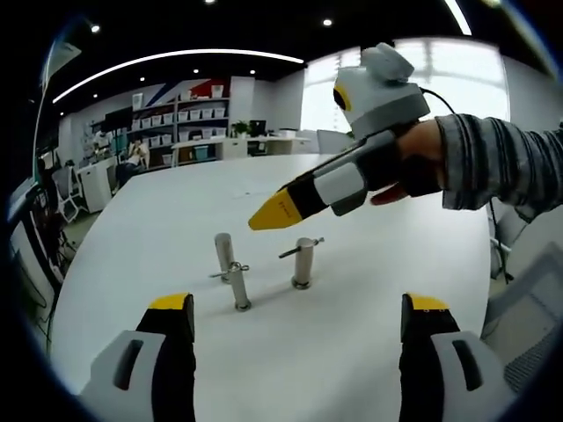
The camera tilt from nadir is 65°.
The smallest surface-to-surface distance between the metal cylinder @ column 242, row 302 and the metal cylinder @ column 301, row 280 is 2.4in.
